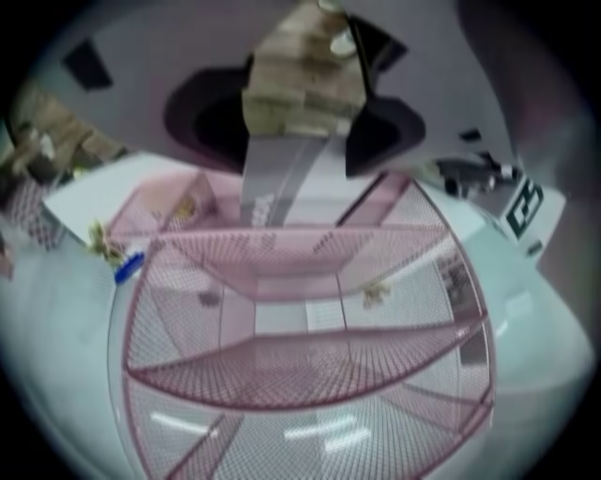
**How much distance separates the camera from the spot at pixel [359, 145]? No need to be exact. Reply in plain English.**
That's 7 cm.

